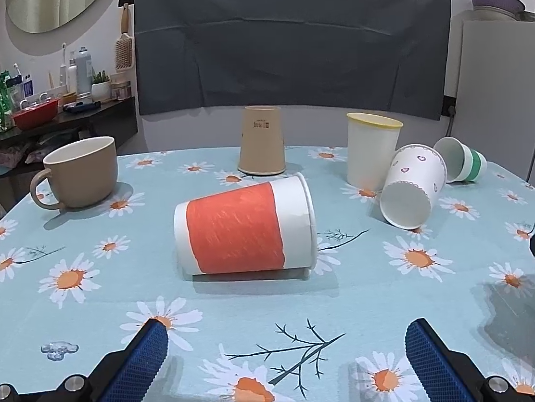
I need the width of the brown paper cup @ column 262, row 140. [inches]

2.2 inches

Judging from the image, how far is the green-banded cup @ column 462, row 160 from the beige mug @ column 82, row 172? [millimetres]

515 millimetres

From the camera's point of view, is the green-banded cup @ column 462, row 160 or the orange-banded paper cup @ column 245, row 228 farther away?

the green-banded cup

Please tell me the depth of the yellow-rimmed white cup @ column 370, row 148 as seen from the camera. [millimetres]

336 millimetres

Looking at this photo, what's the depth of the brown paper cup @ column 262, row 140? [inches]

14.7 inches

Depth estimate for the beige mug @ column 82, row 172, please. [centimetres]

27.1 centimetres

